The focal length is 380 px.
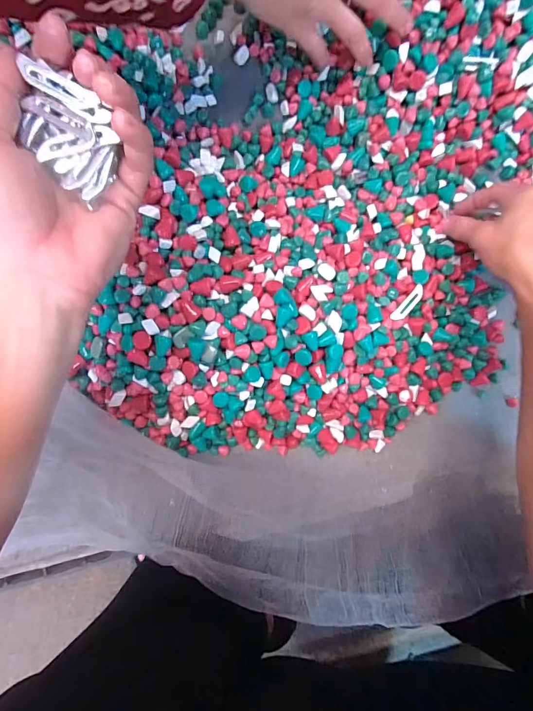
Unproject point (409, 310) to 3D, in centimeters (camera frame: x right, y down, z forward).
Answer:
(12.8, -4.1, 34.4)

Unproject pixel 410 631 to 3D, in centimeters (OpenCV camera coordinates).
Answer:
(20.4, 39.3, 54.7)

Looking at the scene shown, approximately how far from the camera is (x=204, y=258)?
313 millimetres

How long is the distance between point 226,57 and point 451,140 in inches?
8.87

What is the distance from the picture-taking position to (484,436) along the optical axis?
0.384 meters

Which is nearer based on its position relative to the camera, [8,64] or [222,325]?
[8,64]

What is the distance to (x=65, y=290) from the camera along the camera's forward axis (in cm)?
17.6

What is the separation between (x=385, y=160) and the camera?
0.361 m

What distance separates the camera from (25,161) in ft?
0.562

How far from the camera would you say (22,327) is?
0.173 meters

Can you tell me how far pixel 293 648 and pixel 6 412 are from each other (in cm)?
54.2

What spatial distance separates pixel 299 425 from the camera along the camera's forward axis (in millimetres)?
366

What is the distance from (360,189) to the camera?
36.6 centimetres

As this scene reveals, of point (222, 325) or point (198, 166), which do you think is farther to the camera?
point (198, 166)

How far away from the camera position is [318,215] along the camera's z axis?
1.177 ft

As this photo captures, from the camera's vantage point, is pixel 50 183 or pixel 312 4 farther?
pixel 312 4

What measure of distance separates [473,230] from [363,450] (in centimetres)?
21.9

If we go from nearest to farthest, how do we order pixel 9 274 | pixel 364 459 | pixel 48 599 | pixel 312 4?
pixel 9 274
pixel 312 4
pixel 364 459
pixel 48 599

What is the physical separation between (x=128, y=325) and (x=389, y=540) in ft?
0.956

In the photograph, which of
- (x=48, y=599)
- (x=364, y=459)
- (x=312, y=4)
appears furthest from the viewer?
(x=48, y=599)

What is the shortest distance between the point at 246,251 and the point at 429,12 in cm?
25.5

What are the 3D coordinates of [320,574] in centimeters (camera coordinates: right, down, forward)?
(4.5, 18.3, 32.2)

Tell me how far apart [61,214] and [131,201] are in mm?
35
